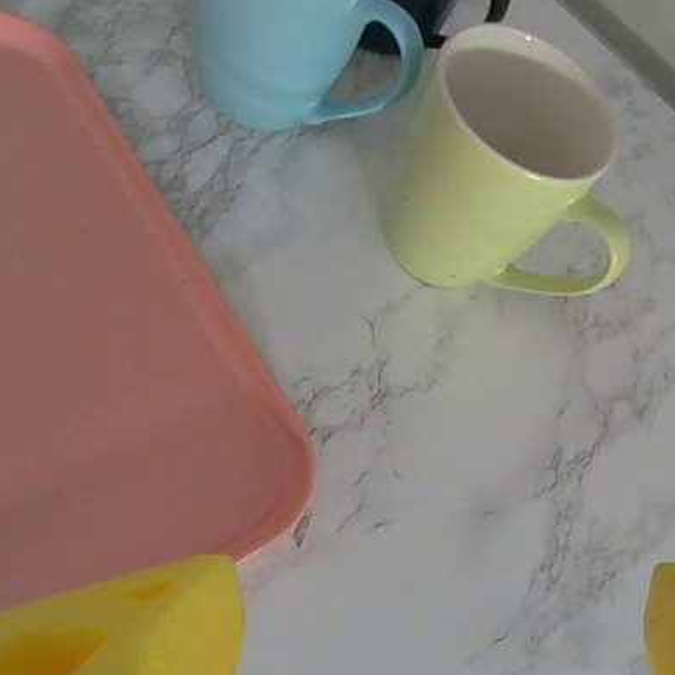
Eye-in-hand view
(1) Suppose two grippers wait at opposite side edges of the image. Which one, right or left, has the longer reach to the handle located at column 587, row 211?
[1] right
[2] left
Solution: 2
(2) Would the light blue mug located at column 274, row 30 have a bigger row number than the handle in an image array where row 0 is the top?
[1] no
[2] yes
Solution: 1
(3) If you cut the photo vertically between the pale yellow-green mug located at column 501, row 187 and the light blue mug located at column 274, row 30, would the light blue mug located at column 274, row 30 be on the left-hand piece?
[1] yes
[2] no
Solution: 1
